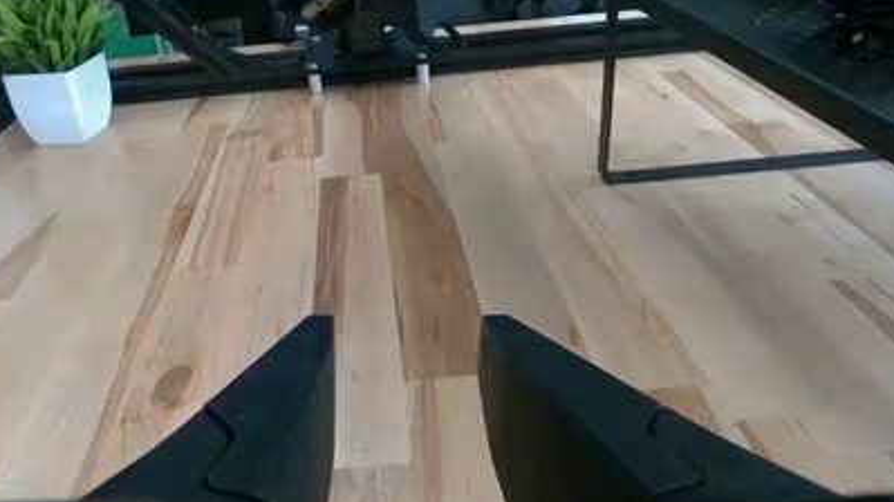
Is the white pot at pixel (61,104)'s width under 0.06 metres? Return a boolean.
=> False
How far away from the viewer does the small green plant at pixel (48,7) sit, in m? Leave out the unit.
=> 0.581
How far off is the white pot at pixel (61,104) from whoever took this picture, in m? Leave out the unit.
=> 0.620
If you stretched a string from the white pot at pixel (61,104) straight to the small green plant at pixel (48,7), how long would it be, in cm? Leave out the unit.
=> 8.0
